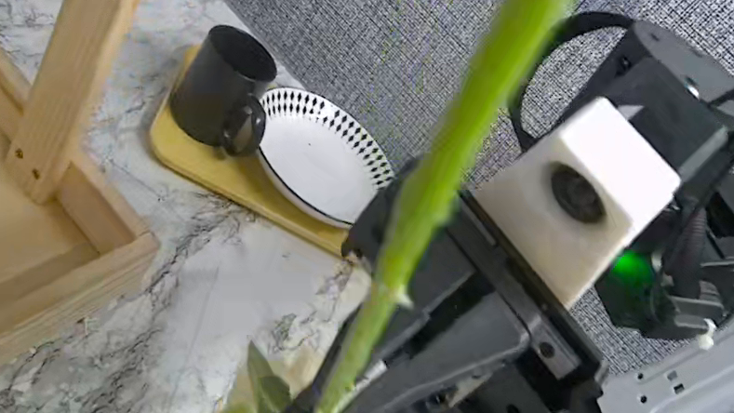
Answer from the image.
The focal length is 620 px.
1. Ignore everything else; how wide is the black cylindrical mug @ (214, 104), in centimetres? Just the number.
8.2
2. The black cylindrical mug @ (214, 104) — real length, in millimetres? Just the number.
118
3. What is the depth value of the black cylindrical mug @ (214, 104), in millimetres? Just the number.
633
